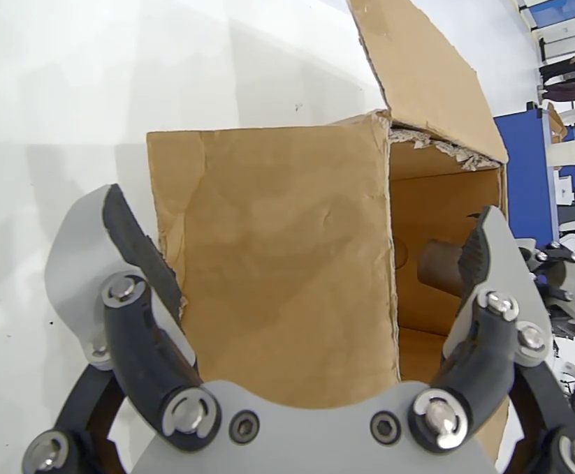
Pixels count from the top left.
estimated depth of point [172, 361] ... 3 inches
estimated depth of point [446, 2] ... 97 inches
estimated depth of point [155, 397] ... 3 inches
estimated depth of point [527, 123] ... 38 inches
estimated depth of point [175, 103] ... 10 inches
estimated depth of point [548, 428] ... 3 inches
